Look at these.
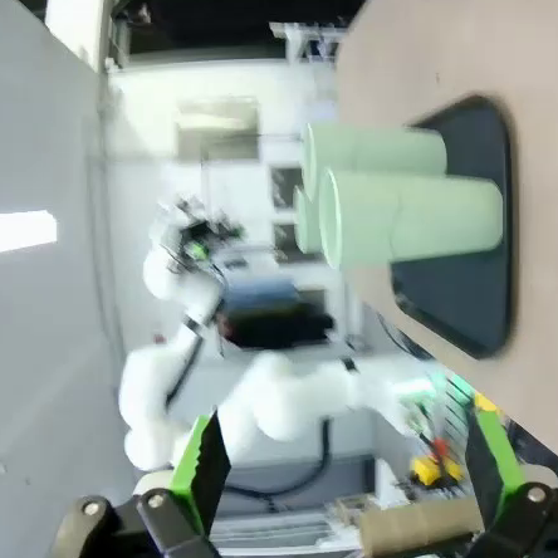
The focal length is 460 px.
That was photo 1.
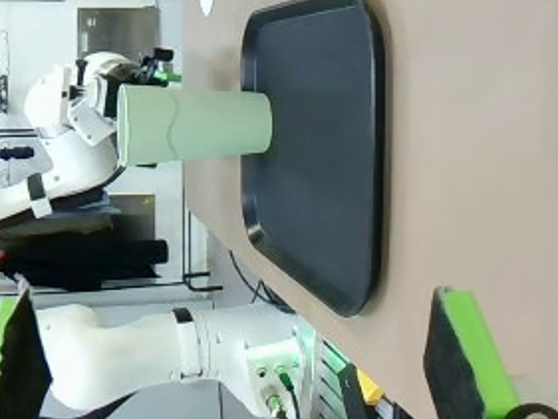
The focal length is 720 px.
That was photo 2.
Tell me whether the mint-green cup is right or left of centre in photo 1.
right
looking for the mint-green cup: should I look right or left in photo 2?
left
